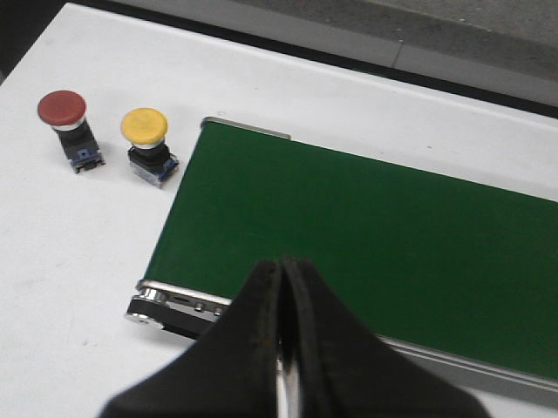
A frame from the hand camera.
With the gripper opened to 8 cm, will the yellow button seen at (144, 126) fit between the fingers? yes
